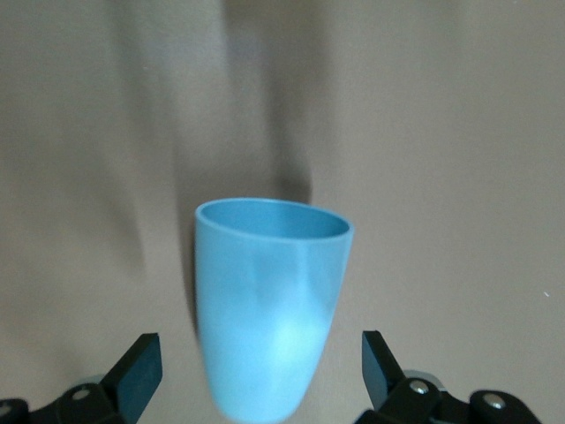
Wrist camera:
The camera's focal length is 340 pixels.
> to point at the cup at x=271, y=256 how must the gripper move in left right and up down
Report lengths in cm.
right: 0.5 cm, up: 4.3 cm
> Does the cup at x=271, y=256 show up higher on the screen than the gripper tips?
yes
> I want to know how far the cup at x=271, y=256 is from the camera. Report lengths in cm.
14.7 cm
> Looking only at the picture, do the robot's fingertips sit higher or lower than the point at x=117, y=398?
higher
